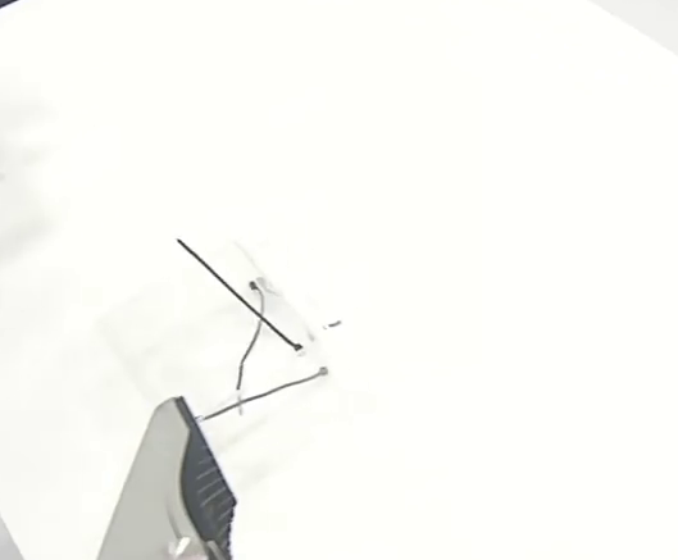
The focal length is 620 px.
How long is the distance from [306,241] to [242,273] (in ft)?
0.160

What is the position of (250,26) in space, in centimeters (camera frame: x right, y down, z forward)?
(-7.2, -22.6, 60.3)

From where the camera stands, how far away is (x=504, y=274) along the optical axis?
1.329ft

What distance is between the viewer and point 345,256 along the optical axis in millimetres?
435

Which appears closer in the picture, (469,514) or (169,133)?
(469,514)

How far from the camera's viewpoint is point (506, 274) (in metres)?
0.405

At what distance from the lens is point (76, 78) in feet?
1.944

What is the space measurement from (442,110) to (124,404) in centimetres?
32.0

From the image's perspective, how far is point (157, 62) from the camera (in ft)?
1.938

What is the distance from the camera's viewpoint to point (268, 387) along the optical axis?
384 millimetres

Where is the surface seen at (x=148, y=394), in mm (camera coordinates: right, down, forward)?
(-112, 70, 397)

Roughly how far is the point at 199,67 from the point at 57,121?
0.401 ft

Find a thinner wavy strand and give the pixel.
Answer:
(251,346)

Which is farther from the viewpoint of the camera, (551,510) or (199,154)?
(199,154)

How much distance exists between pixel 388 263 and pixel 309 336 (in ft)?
0.246

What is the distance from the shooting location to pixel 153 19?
24.76 inches

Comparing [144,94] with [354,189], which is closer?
[354,189]

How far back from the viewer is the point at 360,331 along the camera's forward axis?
39.7 cm
